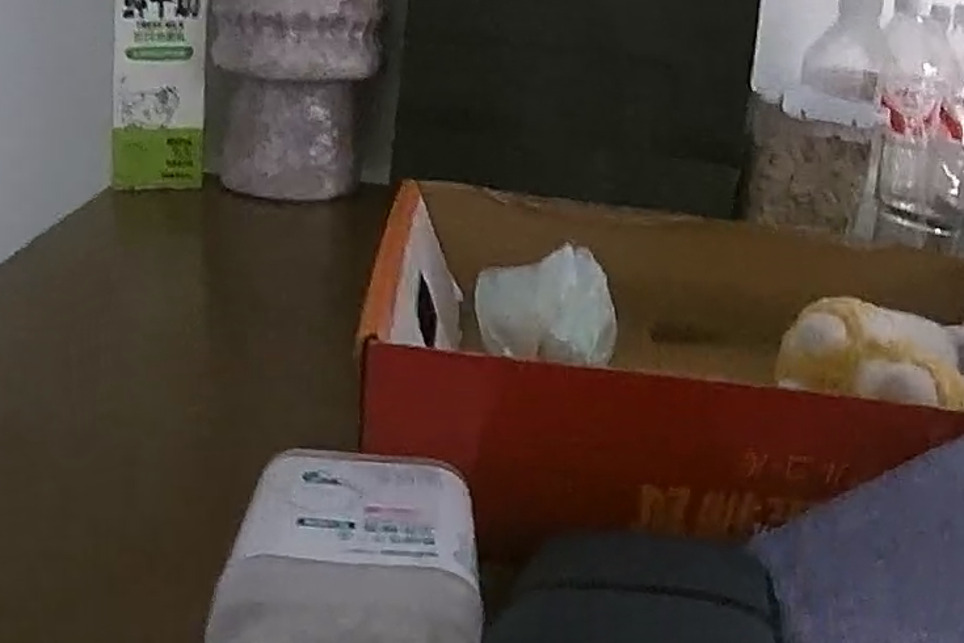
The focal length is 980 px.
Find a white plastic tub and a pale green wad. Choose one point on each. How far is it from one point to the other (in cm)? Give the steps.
White plastic tub: pixel (353, 596), depth ≈ 23.1 cm
Pale green wad: pixel (550, 303), depth ≈ 41.7 cm
Difference in the image plane ≈ 11.4 cm
Depth difference = 41.7 - 23.1 = 18.6 cm
Straight-line distance = √(difference in the image plane² + depth difference²) = √(11.4² + 18.6²) = 21.8 cm
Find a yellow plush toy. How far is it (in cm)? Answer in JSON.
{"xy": [871, 356], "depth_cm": 39.5}
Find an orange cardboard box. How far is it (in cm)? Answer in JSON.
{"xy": [674, 428], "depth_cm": 30.3}
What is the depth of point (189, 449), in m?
0.38
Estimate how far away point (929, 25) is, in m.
0.72
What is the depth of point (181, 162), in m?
0.73
